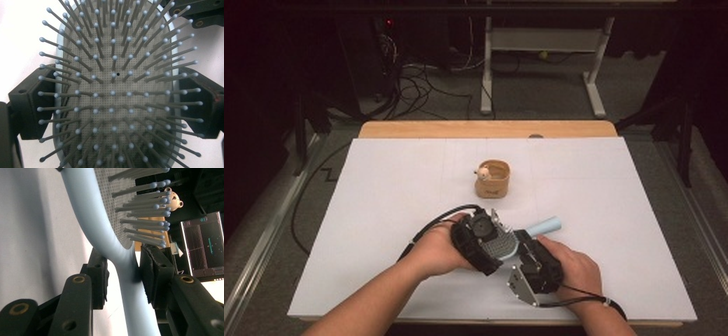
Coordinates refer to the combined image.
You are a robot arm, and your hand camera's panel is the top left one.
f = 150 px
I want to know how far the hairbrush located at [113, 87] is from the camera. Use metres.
0.088 metres
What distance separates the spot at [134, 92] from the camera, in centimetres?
8.6 centimetres
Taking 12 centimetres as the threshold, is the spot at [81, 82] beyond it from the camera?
no
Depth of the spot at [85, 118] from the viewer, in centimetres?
8.5 centimetres
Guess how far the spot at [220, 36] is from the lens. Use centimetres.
15.2 centimetres
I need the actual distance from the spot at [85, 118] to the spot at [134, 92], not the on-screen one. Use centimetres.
3.1 centimetres
